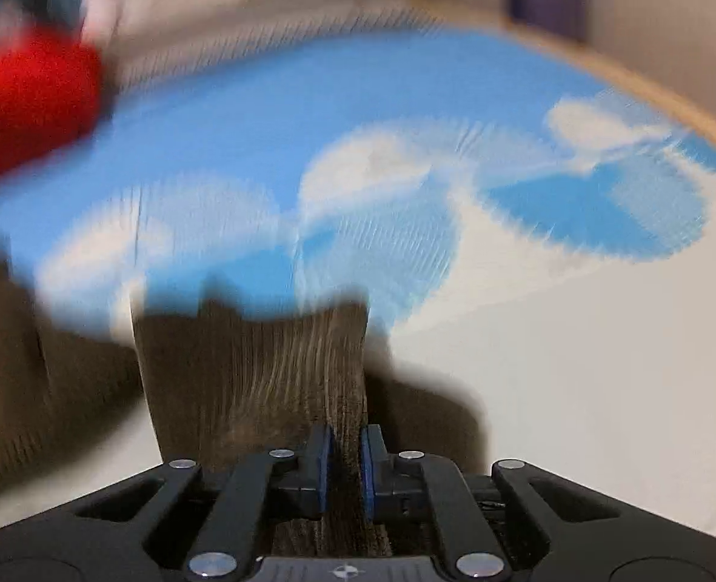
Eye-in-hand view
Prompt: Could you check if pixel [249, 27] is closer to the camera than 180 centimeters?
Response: yes

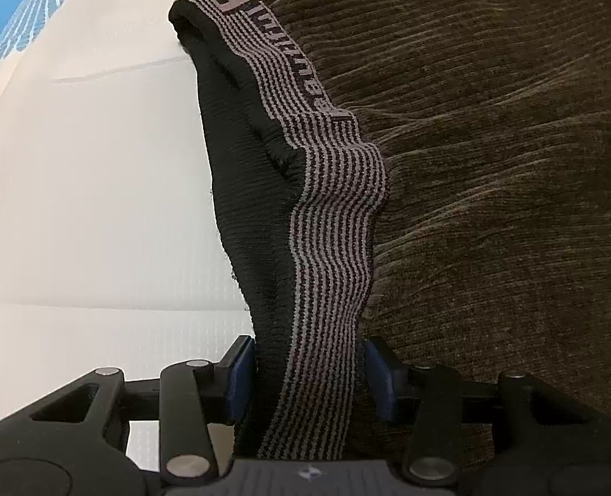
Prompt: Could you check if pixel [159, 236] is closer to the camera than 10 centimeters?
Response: no

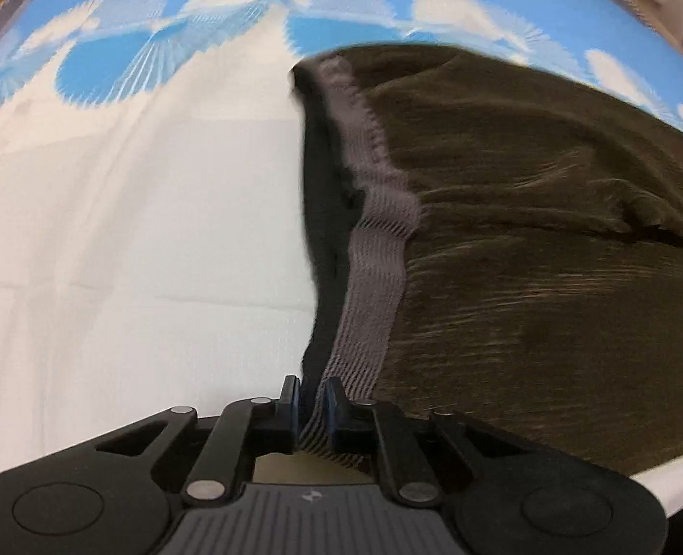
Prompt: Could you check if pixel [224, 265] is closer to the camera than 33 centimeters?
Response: yes

